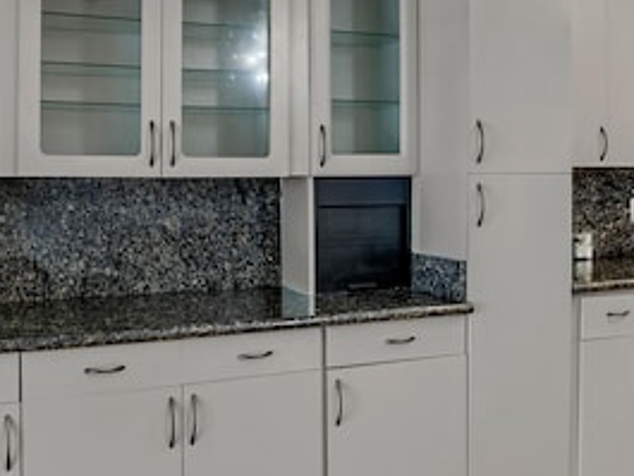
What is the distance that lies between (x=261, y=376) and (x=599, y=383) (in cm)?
149

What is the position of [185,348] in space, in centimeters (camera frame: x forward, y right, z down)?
(245, -42, 34)

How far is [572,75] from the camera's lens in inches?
131

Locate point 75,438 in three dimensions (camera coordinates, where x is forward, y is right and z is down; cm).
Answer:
(234, -73, 60)

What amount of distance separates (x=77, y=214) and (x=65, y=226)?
2.4 inches

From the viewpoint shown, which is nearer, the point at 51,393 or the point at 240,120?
the point at 51,393

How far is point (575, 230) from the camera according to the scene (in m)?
3.91

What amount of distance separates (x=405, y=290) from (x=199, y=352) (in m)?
1.03

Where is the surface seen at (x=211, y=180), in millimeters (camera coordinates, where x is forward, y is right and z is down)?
(3075, -431, -239)

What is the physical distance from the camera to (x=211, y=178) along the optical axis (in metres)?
2.89

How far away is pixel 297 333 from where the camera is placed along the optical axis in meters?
2.61

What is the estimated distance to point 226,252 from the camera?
123 inches

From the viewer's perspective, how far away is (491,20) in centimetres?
281

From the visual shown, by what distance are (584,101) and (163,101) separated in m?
1.99

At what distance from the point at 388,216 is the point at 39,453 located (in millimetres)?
1649

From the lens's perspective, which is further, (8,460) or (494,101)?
(494,101)

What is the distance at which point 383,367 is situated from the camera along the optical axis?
2.76 m

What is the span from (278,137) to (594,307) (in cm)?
147

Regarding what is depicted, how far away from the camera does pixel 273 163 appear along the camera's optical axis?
2836mm

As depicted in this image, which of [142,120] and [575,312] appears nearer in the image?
[142,120]

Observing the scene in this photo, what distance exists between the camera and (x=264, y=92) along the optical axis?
2.83 m
